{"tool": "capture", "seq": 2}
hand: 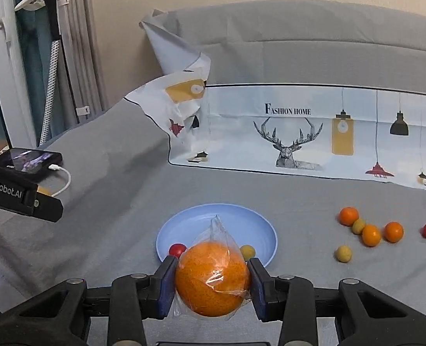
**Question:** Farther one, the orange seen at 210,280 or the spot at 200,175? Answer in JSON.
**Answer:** {"estimate": "spot at 200,175"}

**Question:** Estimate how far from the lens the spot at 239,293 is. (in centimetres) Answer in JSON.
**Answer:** {"estimate_cm": 11.4}

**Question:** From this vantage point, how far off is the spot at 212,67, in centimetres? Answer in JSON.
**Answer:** {"estimate_cm": 80.6}

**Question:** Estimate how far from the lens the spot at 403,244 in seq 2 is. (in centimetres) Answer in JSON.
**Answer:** {"estimate_cm": 43.7}

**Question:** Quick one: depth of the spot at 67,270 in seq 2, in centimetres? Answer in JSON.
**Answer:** {"estimate_cm": 40.5}

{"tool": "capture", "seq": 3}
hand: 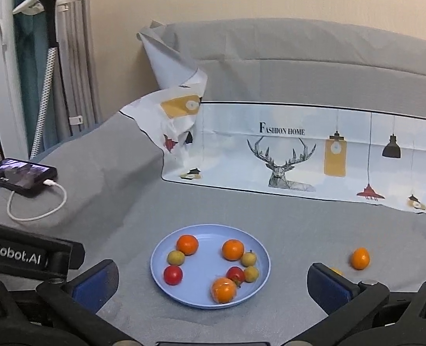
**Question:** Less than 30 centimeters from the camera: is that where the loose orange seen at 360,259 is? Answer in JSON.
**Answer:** {"estimate": false}

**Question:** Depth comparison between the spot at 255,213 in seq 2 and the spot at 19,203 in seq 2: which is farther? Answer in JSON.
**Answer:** {"estimate": "spot at 255,213 in seq 2"}

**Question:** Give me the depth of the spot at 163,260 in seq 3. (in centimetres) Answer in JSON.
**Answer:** {"estimate_cm": 48.2}

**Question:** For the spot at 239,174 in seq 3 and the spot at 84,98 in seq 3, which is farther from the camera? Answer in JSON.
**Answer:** {"estimate": "spot at 84,98 in seq 3"}

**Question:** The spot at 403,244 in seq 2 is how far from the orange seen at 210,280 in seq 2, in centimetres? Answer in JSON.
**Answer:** {"estimate_cm": 48.0}

